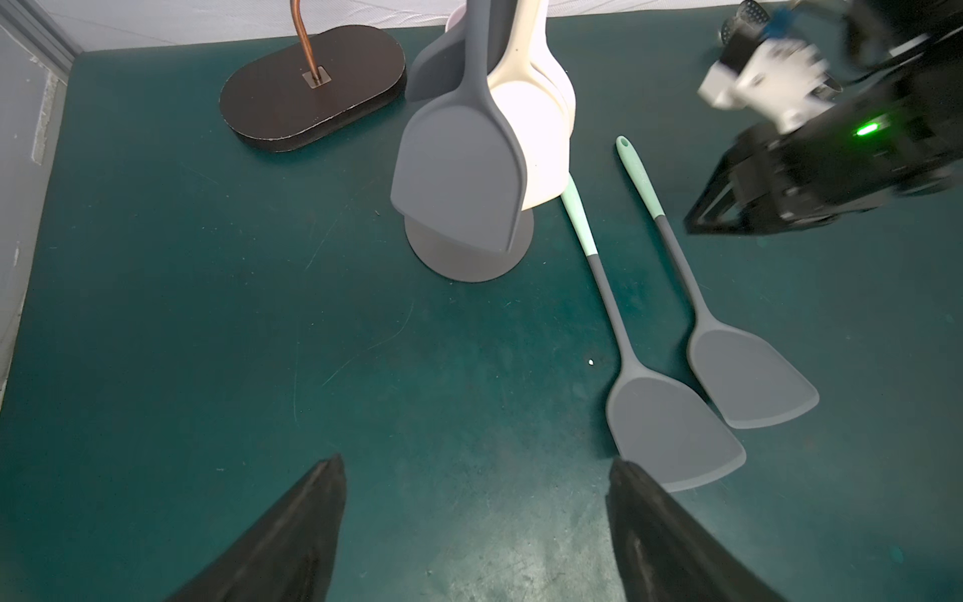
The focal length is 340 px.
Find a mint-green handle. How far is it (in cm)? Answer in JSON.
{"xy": [627, 151], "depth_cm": 40.1}
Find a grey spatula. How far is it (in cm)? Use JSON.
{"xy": [757, 390], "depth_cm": 29.4}
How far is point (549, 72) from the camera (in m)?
0.207
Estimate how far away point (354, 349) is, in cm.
31.1
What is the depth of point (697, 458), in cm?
26.5
